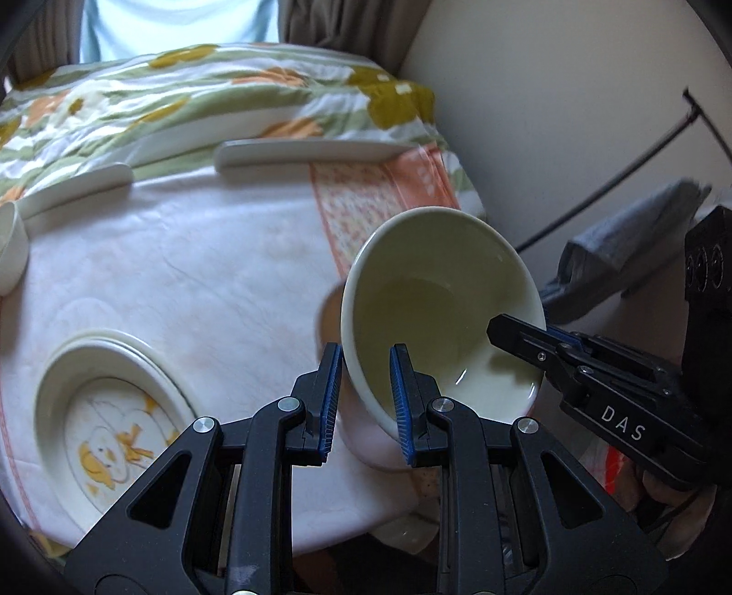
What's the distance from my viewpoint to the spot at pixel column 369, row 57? The z-distance from the camera to the spot at pixel column 369, row 57 is 102.4 cm.
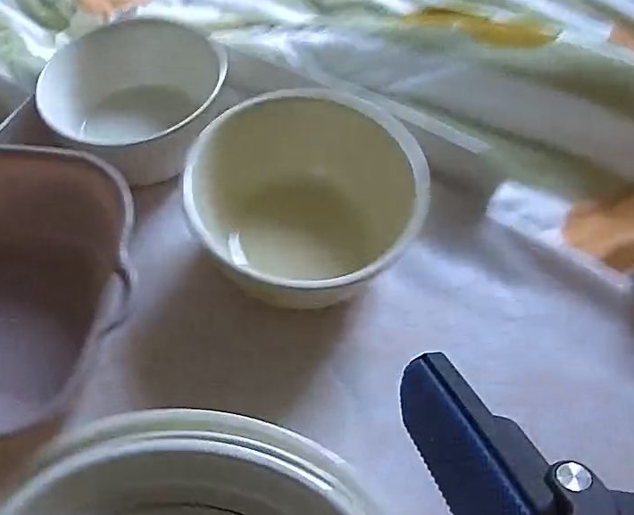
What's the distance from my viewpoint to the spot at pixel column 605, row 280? The z-distance from the camera to the spot at pixel column 605, row 280 is 29.4 cm.
